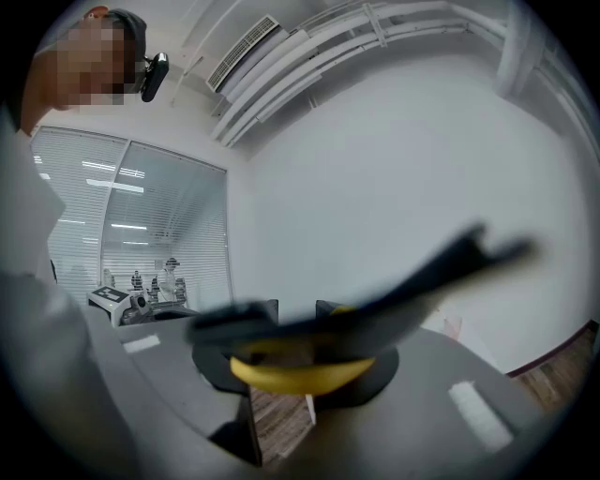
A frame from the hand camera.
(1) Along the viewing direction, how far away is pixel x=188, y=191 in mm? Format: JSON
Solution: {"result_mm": 992}
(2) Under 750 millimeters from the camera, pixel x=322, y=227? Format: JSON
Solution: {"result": false}
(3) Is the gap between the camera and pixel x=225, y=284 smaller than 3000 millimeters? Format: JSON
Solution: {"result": true}
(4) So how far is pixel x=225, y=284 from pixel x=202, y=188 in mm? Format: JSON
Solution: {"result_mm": 873}
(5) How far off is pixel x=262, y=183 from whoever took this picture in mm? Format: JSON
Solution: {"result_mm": 1372}
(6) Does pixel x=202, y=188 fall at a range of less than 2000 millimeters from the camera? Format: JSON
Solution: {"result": true}
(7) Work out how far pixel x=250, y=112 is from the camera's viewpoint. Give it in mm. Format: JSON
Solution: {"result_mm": 1026}
